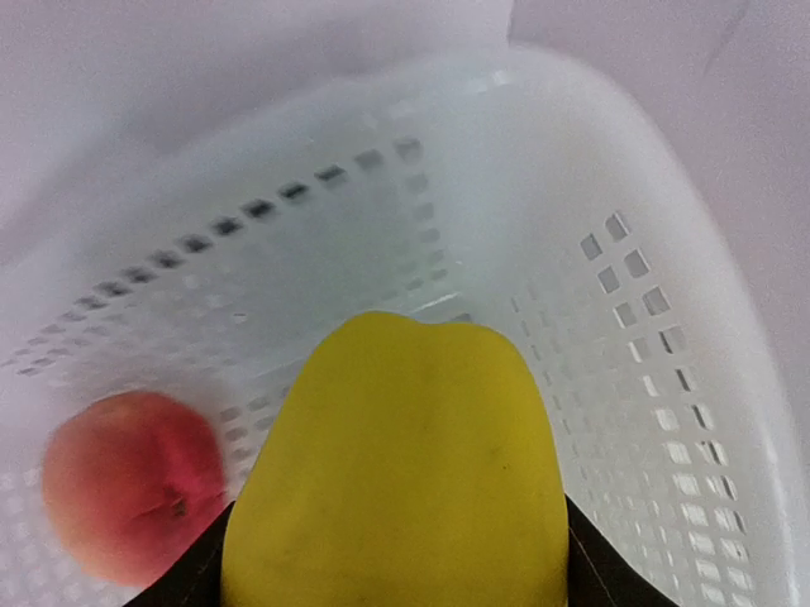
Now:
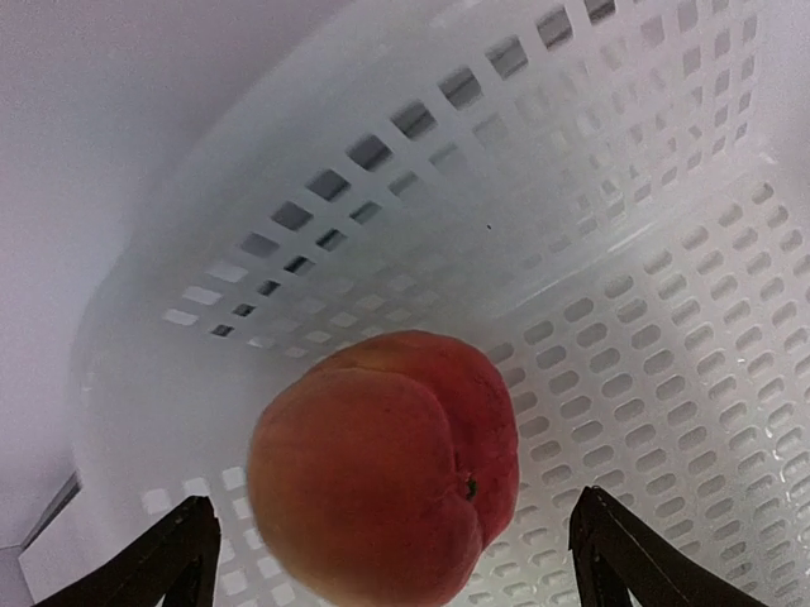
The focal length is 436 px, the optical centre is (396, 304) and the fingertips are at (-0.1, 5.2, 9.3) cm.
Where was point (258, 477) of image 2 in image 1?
[48, 481]
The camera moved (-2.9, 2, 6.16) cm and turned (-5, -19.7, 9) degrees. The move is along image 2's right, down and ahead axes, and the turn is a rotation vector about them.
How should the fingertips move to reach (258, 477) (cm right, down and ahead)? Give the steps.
Same point in image 1: (48, 481)
Lens distortion: too large to triangulate
Depth by eye ≈ 9.9 cm
Right of the camera ≈ -3.4 cm
Down from the camera ≈ 4.3 cm
Offset = (right, down, depth) - fingertips = (-3.4, 4.3, 9.9) - (-0.1, 5.2, 9.3) = (-3.3, -0.9, 0.6) cm
Would closing now pinch that exact spot? maybe
